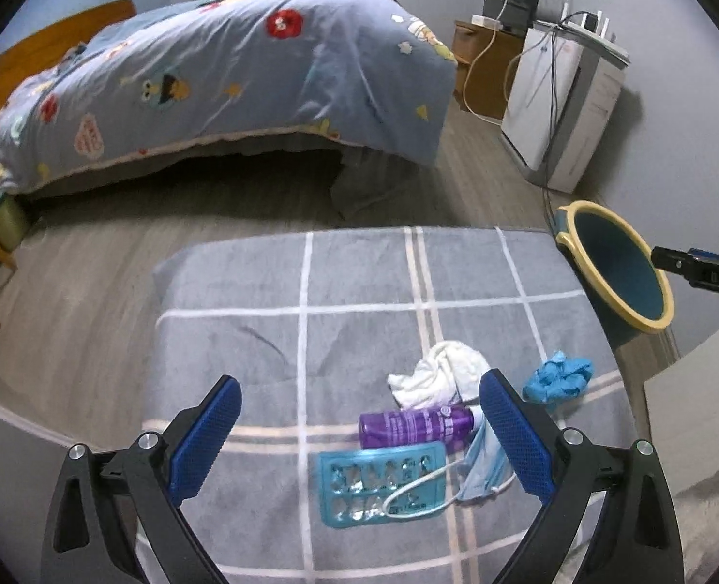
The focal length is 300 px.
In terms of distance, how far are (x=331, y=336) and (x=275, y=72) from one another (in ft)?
1.739

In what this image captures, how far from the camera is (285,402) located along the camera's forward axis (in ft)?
0.767

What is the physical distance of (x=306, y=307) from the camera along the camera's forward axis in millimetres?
289

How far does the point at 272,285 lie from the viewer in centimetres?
30.1

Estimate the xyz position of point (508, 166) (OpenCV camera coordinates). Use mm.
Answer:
(561, -474, 949)

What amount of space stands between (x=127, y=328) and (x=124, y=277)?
0.512 ft

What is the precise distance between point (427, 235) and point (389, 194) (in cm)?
43.4

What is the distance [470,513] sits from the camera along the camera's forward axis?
182 mm

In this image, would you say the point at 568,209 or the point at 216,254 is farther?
the point at 568,209

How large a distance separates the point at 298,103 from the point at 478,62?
3.727ft

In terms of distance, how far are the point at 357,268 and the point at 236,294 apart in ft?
0.430

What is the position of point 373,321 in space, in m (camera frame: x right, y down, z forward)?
(0.014, 0.028, 0.286)

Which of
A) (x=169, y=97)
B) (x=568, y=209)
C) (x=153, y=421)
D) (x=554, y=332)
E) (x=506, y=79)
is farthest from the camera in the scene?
(x=506, y=79)

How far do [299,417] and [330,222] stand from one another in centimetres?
53.3

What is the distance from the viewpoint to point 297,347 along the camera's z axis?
0.265m

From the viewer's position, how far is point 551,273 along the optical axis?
0.330m

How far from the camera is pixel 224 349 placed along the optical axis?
0.256 m

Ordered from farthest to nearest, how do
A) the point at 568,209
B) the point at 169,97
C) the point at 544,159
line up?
1. the point at 544,159
2. the point at 169,97
3. the point at 568,209

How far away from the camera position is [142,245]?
62.1cm

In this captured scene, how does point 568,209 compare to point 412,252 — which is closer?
point 412,252

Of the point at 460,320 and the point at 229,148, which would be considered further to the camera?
the point at 229,148

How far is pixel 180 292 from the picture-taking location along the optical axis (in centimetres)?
28.5

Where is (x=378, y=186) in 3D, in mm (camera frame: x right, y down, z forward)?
(47, -262, 709)
